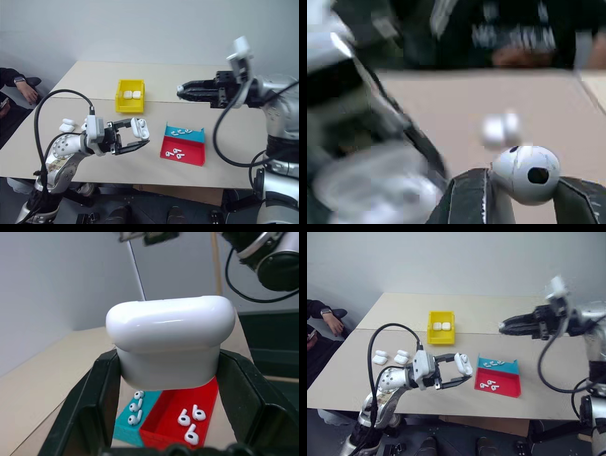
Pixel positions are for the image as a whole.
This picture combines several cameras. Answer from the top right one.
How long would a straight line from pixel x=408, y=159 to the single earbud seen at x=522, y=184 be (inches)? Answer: About 4.7 inches
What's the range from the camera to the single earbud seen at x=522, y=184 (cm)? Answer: About 8.9 centimeters
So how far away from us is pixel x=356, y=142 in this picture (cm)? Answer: About 24.8 centimeters
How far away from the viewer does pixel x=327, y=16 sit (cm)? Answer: About 23.0 centimeters
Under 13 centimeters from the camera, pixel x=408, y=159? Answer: No
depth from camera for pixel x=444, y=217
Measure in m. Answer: About 0.071 meters
